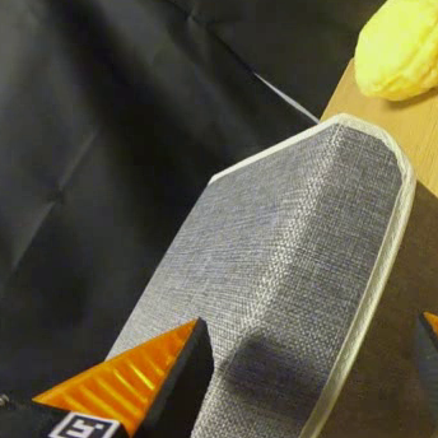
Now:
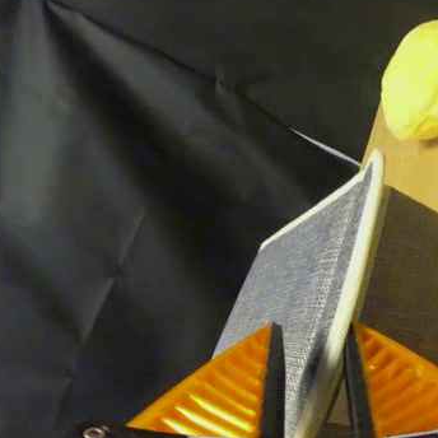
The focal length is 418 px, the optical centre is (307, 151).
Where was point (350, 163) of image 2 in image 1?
[305, 115]
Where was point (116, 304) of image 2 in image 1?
[51, 231]
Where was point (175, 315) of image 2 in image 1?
[107, 248]
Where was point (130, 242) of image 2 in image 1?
[74, 169]
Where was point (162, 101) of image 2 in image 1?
[130, 30]
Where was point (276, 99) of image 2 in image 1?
[245, 44]
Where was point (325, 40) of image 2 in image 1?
out of view
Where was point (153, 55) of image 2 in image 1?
out of view
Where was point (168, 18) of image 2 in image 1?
out of view
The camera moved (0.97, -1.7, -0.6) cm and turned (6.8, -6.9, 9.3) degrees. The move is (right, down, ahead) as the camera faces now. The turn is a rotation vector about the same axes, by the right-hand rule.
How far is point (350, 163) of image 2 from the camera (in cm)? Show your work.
Same point in image 1: (305, 115)
Lens distortion: too large to triangulate
Depth by eye ≈ 117.4 cm
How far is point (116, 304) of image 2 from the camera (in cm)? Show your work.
Same point in image 1: (51, 231)
Lens distortion: too large to triangulate
Depth by eye ≈ 82.1 cm
